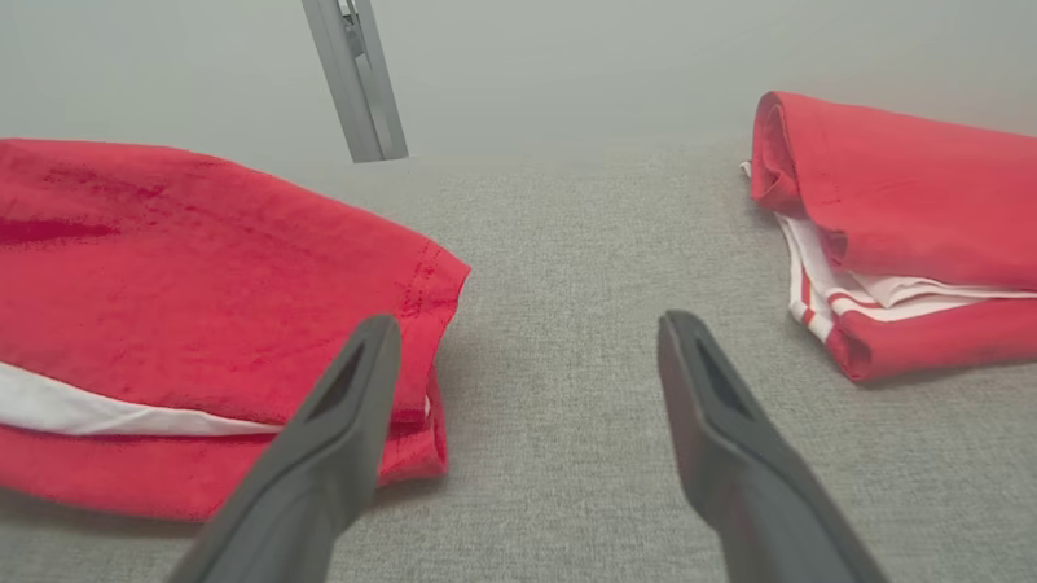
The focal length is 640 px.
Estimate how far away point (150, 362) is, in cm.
20.7
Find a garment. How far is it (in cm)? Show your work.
Position in the image: (51, 314)
Edge pixels: (52, 499), (90, 145)
Size in the image = √((90 - 52)² + (499 - 145)²) = 356 px
True size ≈ 12.1 cm
Distance from the camera = focal length · true size / size in the image = 640 · 12.1 / 356 = 21.8 cm
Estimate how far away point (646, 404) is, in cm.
21.8
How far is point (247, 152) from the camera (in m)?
0.80
